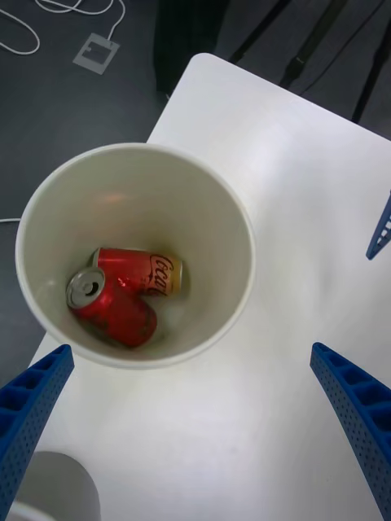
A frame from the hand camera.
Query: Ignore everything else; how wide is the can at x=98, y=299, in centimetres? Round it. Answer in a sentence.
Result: Width-wise, the can at x=98, y=299 comes in at 5 centimetres.
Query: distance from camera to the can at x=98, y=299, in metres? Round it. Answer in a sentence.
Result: The can at x=98, y=299 sits 0.33 metres from the camera.
